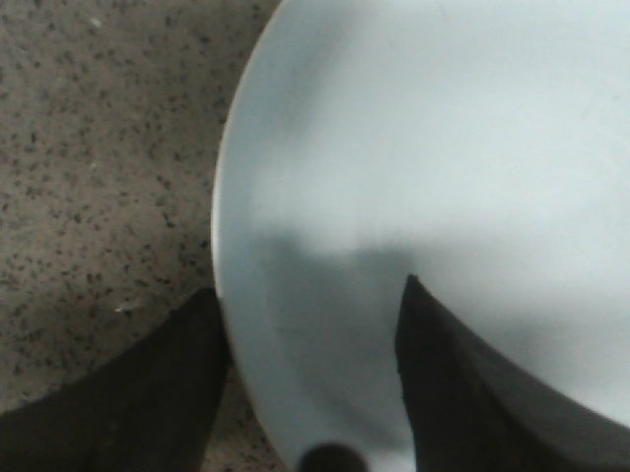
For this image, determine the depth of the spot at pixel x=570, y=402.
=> Approximately 0.075 metres
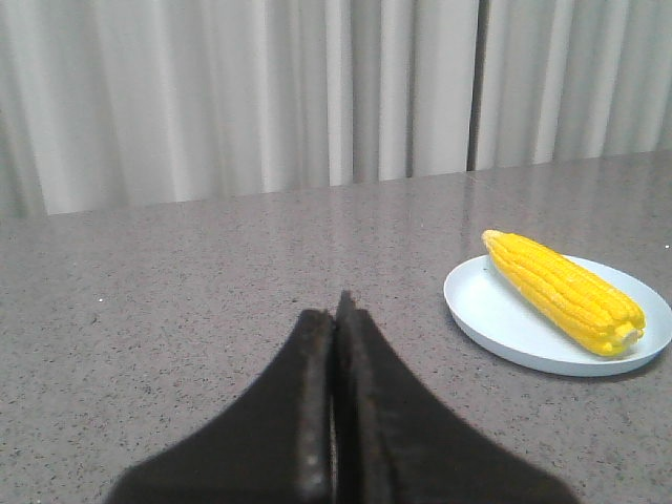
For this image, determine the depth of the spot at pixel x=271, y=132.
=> Approximately 0.777 metres
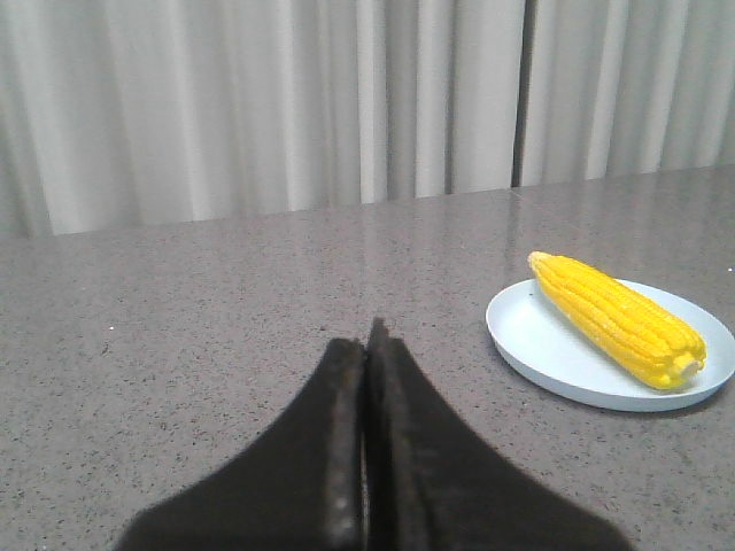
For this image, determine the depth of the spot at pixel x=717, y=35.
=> Approximately 0.900 metres
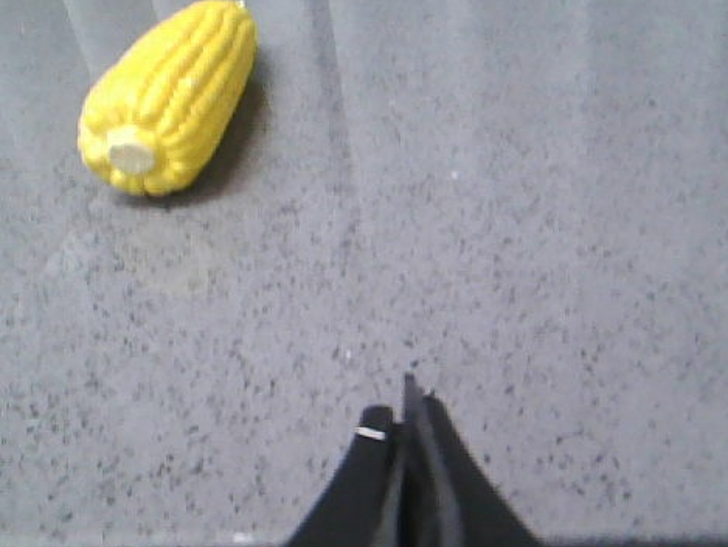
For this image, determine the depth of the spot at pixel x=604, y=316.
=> Approximately 0.222 metres
